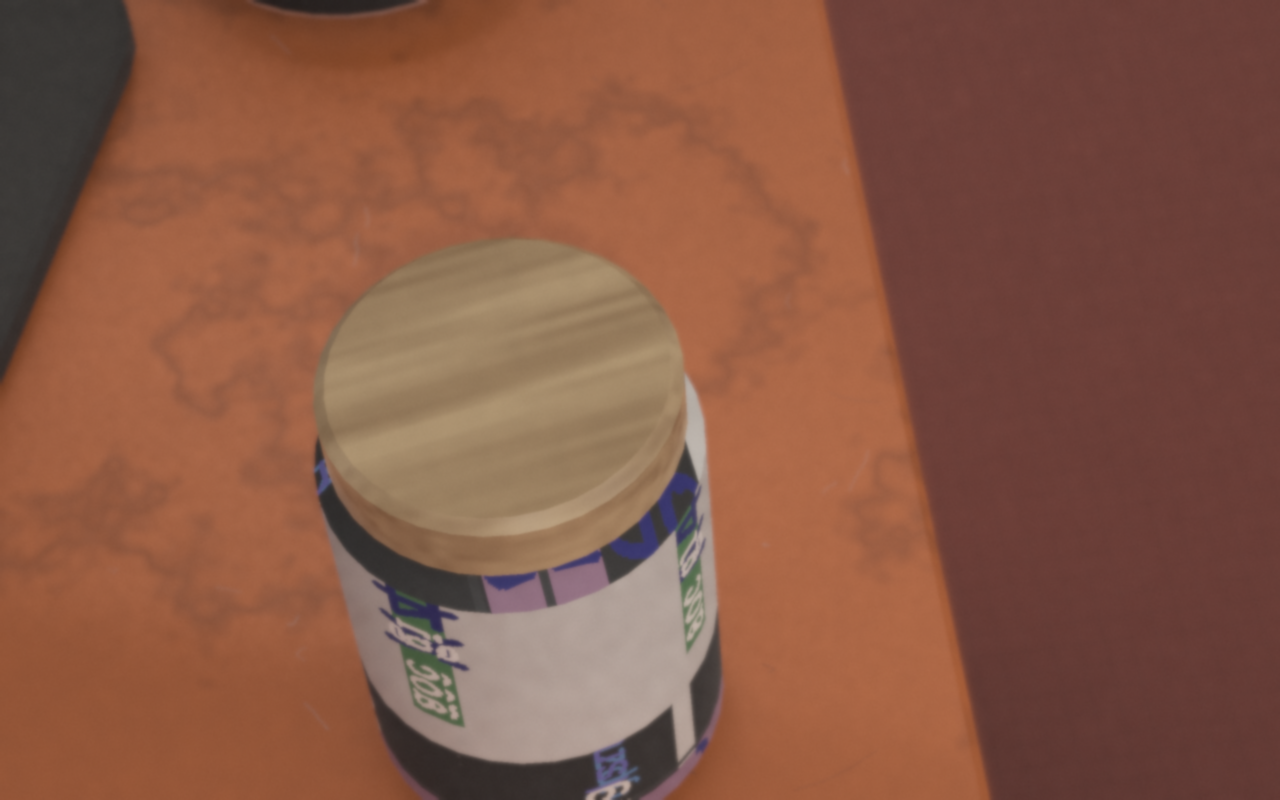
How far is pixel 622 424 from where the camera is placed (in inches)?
17.90

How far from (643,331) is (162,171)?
196 millimetres

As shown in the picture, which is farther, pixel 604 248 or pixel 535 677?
pixel 604 248

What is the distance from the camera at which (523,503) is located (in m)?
0.447

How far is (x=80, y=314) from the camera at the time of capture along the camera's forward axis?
0.606 m

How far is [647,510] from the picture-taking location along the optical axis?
46.0 centimetres

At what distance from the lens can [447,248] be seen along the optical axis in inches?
18.81

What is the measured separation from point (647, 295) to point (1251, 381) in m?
0.927

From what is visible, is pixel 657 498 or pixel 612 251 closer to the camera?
pixel 657 498

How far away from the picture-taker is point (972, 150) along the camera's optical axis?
4.747ft

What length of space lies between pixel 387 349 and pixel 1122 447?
2.980ft

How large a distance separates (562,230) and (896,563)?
0.108 m

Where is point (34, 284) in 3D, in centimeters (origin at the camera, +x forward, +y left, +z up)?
(60.4, 12.5, 2.4)

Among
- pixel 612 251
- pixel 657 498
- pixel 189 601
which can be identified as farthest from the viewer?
pixel 612 251

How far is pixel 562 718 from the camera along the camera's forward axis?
48.7 cm

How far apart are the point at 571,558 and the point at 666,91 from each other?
0.658 ft

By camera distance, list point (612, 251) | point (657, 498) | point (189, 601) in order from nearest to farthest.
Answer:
1. point (657, 498)
2. point (189, 601)
3. point (612, 251)

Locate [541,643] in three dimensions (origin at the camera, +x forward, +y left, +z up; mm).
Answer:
(467, 16, -39)

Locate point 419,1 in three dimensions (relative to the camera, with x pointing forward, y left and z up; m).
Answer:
(0.647, 0.049, 0.088)

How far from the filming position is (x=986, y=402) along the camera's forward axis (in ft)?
4.446

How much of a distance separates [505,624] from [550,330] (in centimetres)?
4.7

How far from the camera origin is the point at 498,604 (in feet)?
1.505

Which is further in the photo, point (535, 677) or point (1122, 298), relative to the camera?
point (1122, 298)
